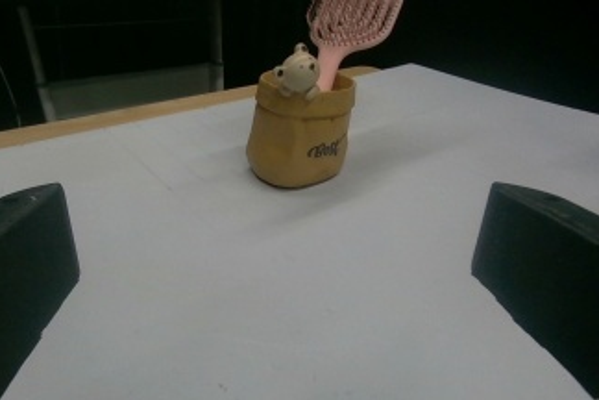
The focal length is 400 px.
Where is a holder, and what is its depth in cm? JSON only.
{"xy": [302, 136], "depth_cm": 30.0}
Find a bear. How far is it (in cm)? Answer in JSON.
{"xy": [298, 71], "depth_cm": 26.9}
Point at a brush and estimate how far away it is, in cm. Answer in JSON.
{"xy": [354, 25], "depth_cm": 33.0}
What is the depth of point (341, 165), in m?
0.343
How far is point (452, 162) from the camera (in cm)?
38.2
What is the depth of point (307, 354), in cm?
19.7
